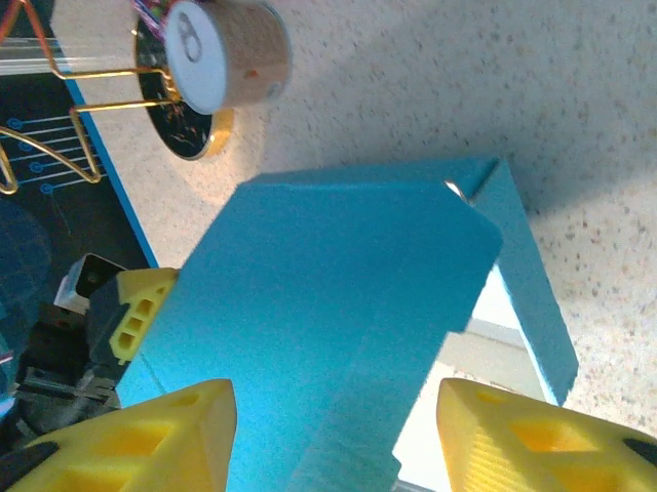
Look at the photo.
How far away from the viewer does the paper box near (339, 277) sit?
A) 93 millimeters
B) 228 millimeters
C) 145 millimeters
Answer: C
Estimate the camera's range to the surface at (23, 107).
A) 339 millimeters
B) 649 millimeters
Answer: B
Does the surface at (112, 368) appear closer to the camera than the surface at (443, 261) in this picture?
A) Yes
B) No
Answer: B
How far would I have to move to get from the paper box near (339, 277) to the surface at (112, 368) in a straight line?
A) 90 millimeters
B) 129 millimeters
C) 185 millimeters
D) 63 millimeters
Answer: C
